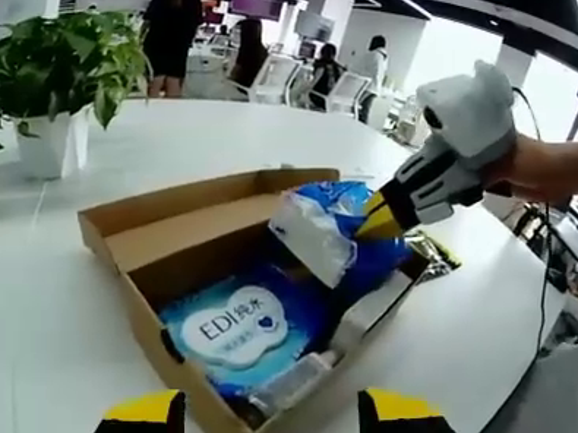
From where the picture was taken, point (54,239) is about 32.6 cm away.
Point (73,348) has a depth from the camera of 22.0 cm.
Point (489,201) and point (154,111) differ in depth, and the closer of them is point (154,111).
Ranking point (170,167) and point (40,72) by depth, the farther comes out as point (170,167).
